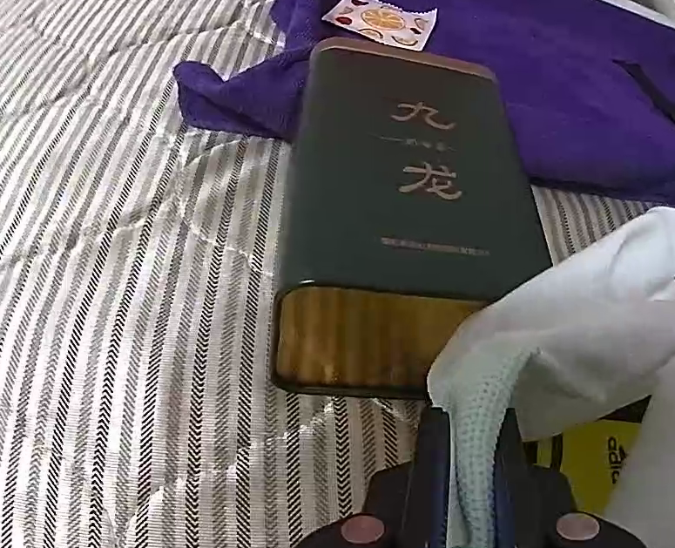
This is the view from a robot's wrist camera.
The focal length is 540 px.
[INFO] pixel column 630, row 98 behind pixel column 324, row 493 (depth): 170 millimeters
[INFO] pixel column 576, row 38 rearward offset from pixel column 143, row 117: 122 millimeters
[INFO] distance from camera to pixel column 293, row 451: 163 millimeters
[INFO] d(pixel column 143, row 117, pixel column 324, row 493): 191 millimeters
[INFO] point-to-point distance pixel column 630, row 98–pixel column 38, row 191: 370 millimeters
